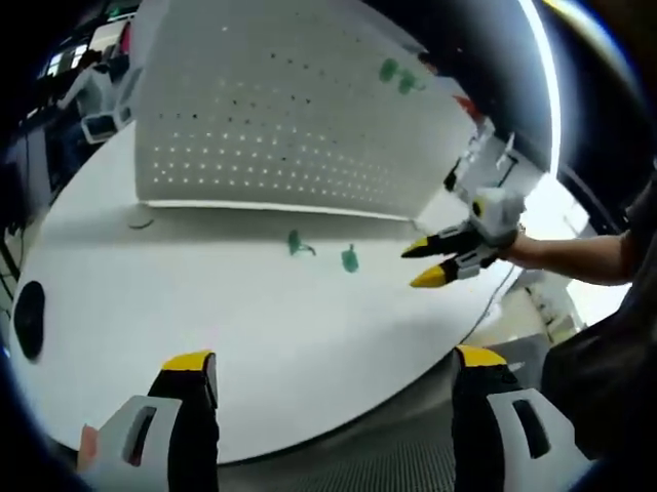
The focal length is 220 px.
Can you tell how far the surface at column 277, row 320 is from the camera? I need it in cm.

24.1 centimeters

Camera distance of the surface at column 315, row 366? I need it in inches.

8.5 inches

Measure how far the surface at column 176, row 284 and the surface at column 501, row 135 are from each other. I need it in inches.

237.0 inches

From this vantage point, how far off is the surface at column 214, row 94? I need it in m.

0.198 meters

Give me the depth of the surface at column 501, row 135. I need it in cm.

345.9 centimeters

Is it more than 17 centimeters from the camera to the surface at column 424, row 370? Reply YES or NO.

YES

